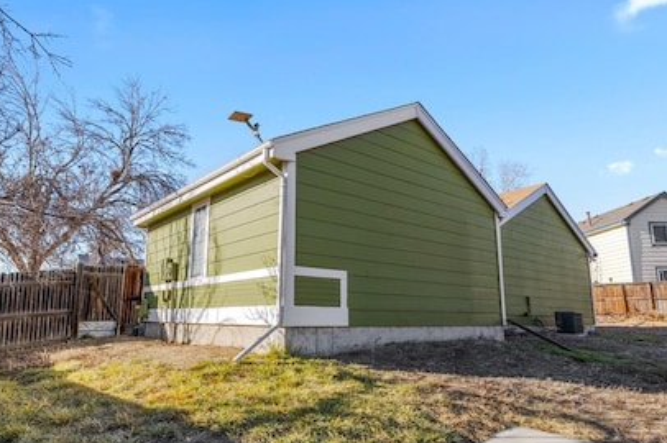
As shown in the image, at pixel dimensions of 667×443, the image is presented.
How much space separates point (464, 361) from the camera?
689 cm

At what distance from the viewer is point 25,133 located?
363 centimetres

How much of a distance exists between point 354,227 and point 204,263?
3211 mm

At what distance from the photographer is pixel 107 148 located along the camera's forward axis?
17.7 m

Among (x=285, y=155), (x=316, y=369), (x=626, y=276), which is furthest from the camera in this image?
(x=626, y=276)

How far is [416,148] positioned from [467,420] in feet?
19.2

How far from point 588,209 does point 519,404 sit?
32.5m

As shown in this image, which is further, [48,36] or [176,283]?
[176,283]

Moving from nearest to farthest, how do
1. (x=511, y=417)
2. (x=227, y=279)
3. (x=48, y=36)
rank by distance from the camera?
(x=48, y=36), (x=511, y=417), (x=227, y=279)

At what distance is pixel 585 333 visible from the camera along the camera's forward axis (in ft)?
41.6

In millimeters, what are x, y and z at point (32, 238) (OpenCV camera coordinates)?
(-2833, 167, 4096)

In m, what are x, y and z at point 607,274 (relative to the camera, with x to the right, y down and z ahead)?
(15.73, 3.14, 26.50)

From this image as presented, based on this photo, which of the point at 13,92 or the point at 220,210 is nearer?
the point at 13,92

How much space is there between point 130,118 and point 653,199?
26362 millimetres

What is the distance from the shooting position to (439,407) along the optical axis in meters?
4.20

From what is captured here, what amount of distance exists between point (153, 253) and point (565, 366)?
31.4ft

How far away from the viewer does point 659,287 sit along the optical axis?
66.9 ft

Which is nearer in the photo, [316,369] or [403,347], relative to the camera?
[316,369]

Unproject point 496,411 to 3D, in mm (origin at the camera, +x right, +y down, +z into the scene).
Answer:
(1579, 1849, 4362)

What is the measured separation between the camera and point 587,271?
1487 cm

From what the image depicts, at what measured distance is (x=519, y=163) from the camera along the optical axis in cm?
3004

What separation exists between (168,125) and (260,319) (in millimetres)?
14455

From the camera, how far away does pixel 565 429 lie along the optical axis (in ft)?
13.1
